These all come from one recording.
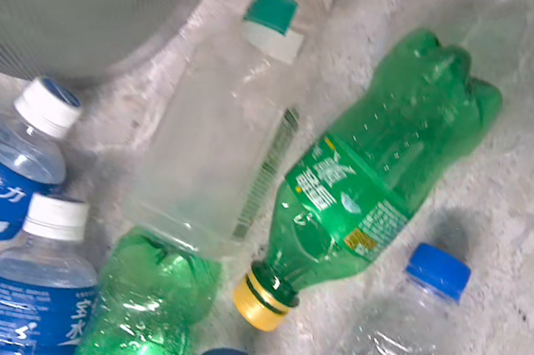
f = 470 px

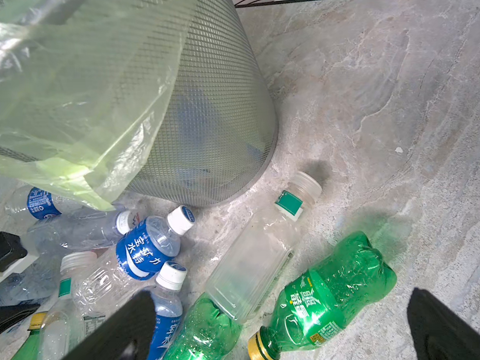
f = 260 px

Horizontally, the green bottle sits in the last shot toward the right.
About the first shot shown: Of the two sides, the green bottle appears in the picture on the right.
